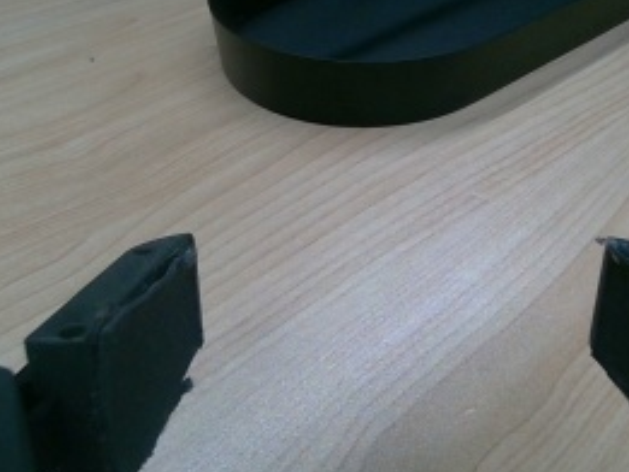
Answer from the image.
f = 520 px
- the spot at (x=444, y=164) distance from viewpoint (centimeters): 20.8
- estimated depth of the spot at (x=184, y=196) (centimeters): 20.5
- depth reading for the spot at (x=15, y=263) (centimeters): 18.7
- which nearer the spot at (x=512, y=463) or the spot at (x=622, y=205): spot at (x=512, y=463)
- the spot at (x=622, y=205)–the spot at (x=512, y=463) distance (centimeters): 11.0
